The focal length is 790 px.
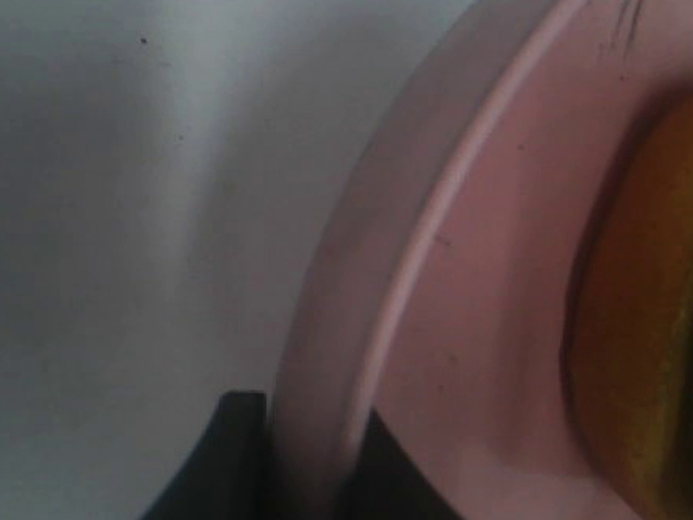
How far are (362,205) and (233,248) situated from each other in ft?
0.346

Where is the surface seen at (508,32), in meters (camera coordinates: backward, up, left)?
(-0.097, 0.027, -0.019)

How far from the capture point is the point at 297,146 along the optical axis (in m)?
0.211

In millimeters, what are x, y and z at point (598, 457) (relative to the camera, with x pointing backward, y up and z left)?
(-162, -39, -49)

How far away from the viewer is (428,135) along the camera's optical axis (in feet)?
0.310

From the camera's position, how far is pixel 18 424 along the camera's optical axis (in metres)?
0.168

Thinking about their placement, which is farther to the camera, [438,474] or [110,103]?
[110,103]

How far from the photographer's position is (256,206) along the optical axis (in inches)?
8.00

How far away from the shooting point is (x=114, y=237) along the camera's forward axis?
0.588 ft

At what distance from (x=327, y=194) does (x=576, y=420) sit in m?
0.089

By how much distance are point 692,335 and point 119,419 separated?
12.2 centimetres

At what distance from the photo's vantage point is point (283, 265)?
21.0 cm

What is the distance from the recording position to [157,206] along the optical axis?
7.30 inches

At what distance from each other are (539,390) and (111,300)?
95 millimetres

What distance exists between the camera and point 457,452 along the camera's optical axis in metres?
0.144

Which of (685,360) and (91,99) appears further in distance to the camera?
(91,99)

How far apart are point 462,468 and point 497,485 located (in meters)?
0.011

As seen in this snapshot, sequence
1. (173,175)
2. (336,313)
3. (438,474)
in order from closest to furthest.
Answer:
(336,313) → (438,474) → (173,175)

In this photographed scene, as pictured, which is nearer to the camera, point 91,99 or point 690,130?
point 690,130

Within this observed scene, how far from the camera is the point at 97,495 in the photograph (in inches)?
7.13

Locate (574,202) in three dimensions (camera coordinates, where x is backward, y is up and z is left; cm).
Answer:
(-15.2, 1.1, -4.3)

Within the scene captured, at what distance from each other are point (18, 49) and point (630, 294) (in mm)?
132

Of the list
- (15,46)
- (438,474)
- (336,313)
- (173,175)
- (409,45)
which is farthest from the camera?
(409,45)
